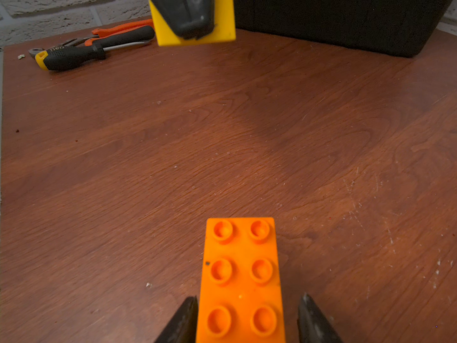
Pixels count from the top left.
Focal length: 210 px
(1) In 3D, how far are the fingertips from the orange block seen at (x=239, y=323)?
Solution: 2.4 cm
